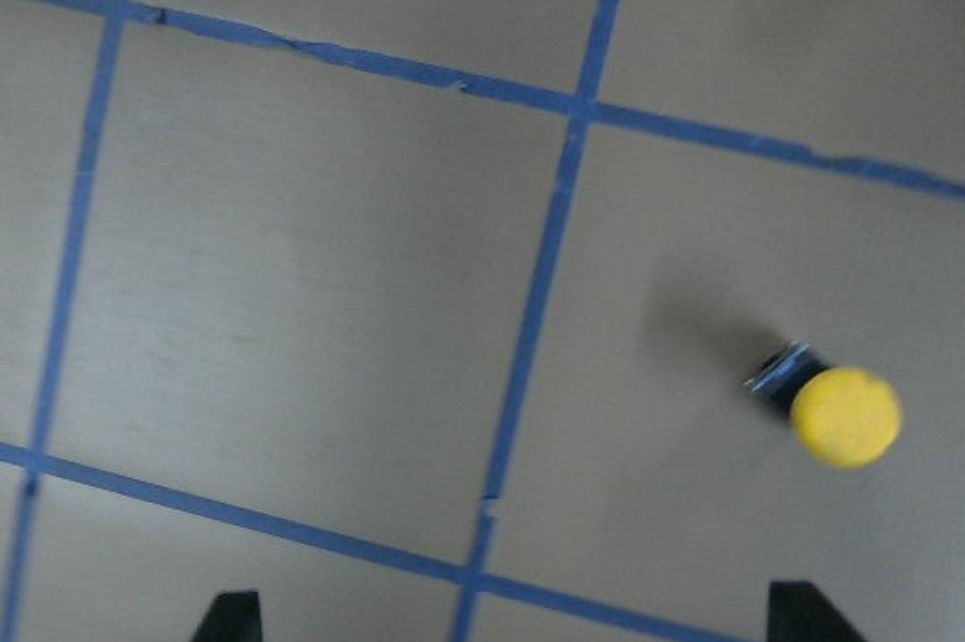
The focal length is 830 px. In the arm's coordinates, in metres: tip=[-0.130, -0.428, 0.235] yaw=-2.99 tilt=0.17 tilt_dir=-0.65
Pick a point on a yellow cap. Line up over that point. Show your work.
Yellow cap: at (847, 412)
Where the gripper would land: (535, 426)
Gap right in the image ≈ 0.121 m
Gap up in the image ≈ 0.015 m
Image right, in the arm's axes = (cos(yaw), sin(yaw)) = (cos(-2.99), sin(-2.99)) = (-0.989, -0.151)
Image up, in the arm's axes = (-sin(yaw), cos(yaw)) = (0.151, -0.989)
Move = gap right × image right + gap up × image up = 0.121 × (-0.989, -0.151) + 0.015 × (0.151, -0.989) = (-0.117, -0.033) m
Goal = tip + move = (-0.130, -0.428) + (-0.117, -0.033) = (-0.247, -0.461) m
Distance to move = √((-0.117)² + (-0.033)²) = 0.122 m
Lined up before the move (within 0.02 m)? 0.122 ≥ 0.02, so no
